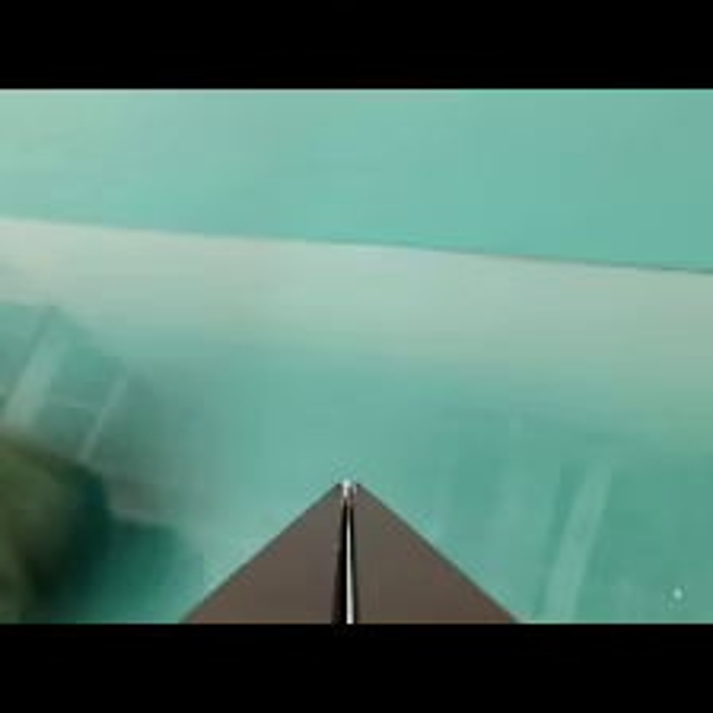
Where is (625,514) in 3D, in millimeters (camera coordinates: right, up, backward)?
(224, -84, -519)

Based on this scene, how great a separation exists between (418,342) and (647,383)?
0.595 ft

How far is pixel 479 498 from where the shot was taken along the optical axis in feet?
1.821

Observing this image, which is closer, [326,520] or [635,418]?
[326,520]

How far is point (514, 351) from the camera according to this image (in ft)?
1.940

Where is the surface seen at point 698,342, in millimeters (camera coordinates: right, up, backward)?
(288, 40, -542)

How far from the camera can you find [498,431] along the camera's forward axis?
1.875 feet

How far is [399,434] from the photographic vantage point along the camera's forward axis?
0.594 m

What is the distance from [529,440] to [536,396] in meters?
0.036

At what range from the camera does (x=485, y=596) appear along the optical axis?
11.2cm

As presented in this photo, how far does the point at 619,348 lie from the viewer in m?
0.566

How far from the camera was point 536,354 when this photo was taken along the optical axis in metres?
0.584

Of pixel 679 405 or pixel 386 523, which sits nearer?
pixel 386 523

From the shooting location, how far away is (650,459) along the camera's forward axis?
52.6 cm

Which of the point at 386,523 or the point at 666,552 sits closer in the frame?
the point at 386,523

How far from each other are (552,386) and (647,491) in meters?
0.104

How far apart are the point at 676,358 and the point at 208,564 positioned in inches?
15.42

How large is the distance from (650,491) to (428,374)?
0.190 m

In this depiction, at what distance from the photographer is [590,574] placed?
20.12 inches

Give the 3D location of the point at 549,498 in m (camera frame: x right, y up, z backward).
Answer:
(0.177, -0.076, -0.540)

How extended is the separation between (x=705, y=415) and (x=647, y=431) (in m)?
0.040
